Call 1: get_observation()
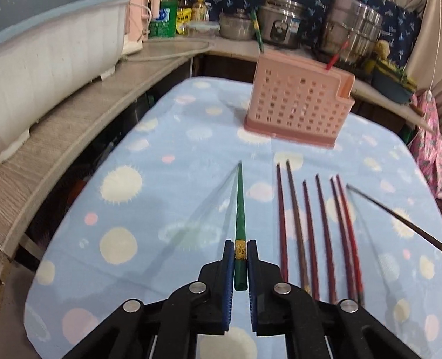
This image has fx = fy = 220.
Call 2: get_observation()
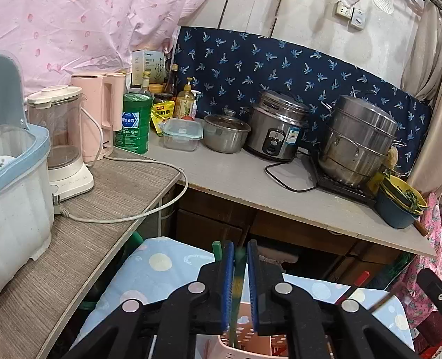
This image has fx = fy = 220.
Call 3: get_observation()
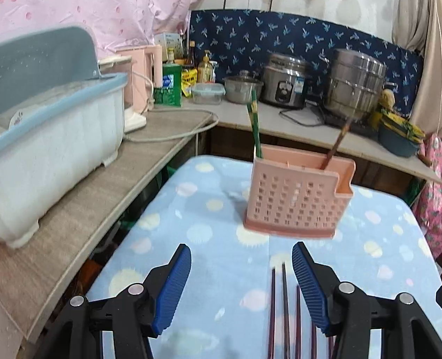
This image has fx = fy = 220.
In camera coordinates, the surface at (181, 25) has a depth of 104.0 cm.
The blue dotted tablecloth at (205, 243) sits 36.1 cm from the camera.
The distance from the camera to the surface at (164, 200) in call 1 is 26.6 cm.
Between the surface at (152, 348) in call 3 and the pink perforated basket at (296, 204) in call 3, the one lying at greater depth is the pink perforated basket at (296, 204) in call 3.
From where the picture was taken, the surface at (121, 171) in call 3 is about 41.8 cm away.
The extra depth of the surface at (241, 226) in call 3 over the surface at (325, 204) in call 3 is 6.4 cm.
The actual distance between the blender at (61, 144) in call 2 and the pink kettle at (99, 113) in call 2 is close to 13.4 cm.
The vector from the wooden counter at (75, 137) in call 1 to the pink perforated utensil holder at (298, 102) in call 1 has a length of 34.5 cm.
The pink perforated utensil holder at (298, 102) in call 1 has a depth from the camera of 32.9 cm.
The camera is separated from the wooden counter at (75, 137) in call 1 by 24.1 cm.
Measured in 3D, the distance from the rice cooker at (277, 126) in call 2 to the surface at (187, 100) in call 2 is 42.5 cm.
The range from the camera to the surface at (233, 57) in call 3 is 115.9 cm.
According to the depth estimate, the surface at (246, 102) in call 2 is 105.8 cm from the camera.
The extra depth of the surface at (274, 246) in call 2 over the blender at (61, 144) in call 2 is 67.5 cm.
